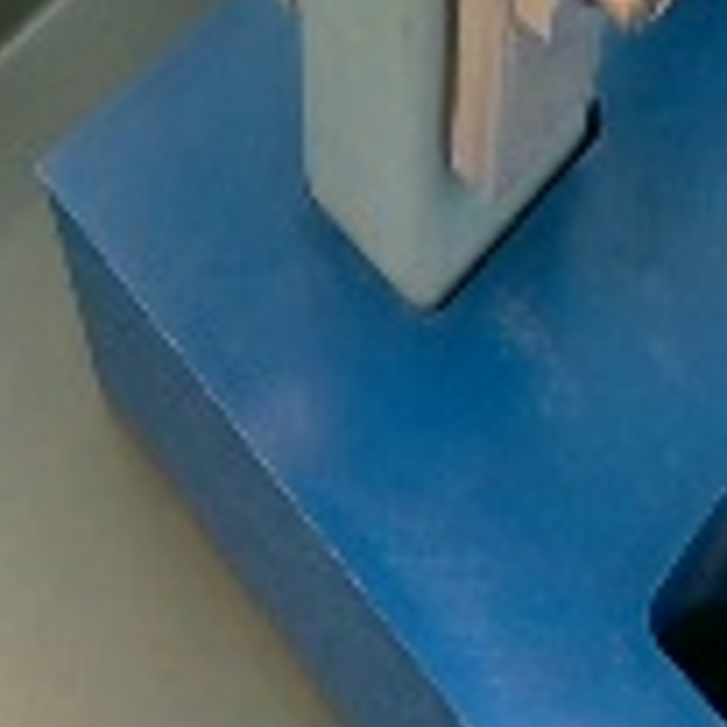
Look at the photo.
How far does the spot at (624, 525) lie from the point of view of this shot? No need to be exact. Tell me briefly.
Answer:
That's 6 inches.
How far does the spot at (490, 709) lie from the point of view of this shot? No need to be exact. Tell me briefly.
Answer:
That's 5 inches.
How far does the spot at (370, 716) lie from the point of view of this shot? No need to be exact. Tell me briefly.
Answer:
That's 7 inches.
How far does the spot at (554, 201) lie from the point of view of this shot? No need to be exact. Tell me briefly.
Answer:
That's 7 inches.
